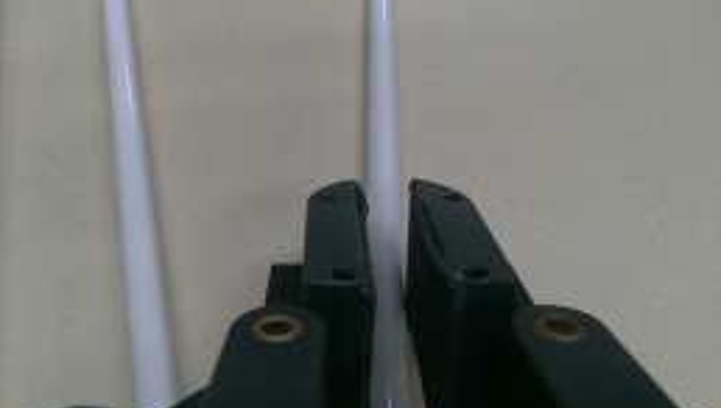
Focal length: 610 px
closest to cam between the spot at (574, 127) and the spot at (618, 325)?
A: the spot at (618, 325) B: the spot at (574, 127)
A
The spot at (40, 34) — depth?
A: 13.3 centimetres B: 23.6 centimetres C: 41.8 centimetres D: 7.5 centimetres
A
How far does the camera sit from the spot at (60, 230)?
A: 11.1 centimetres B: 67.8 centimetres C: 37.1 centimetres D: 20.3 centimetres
A
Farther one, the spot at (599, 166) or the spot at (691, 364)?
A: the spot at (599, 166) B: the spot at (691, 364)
A
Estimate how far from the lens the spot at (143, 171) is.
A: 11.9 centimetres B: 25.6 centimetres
A
